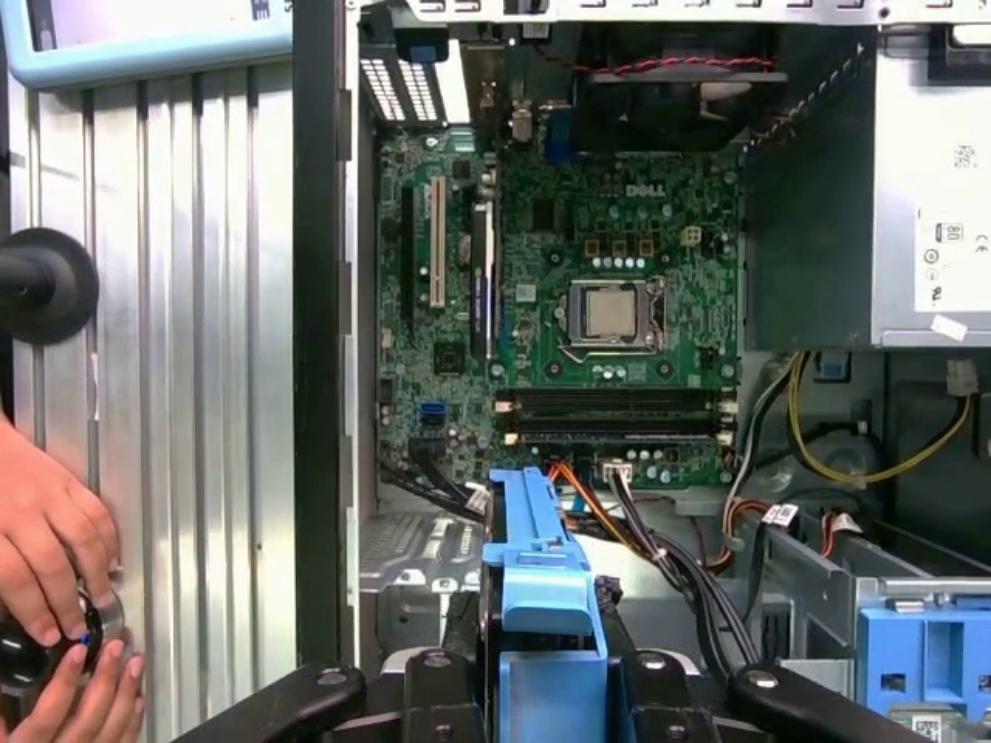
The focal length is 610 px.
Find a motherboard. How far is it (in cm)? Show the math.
Pixel: (559, 297)
Endpoints: (377, 302), (738, 314)
Size in pixels = sqrt((738 - 377)^2 + (314 - 302)^2) = 361 px
Physical size ≈ 24.5 cm
Distance from the camera = focal length * physical size / size in pixels = 610 * 24.5 / 361 = 41.4 cm
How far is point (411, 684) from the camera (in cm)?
10.2
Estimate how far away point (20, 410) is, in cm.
44.4
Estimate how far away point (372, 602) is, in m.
0.28
